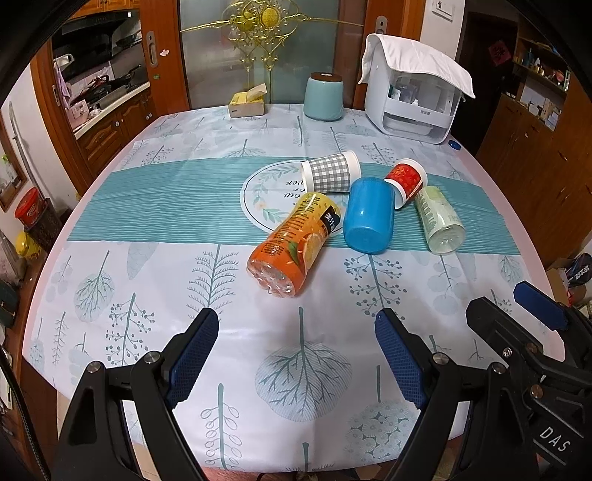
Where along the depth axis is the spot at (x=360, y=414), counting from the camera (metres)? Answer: Its depth is about 0.185m.
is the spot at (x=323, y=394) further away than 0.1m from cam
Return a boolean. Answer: true
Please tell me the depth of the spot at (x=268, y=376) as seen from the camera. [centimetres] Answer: Roughly 21.0cm from the viewpoint.
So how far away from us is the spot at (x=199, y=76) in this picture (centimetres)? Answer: The depth is 56.9cm.
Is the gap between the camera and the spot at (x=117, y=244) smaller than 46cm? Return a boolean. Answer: true
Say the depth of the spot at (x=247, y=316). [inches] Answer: I'd estimate 9.8in.
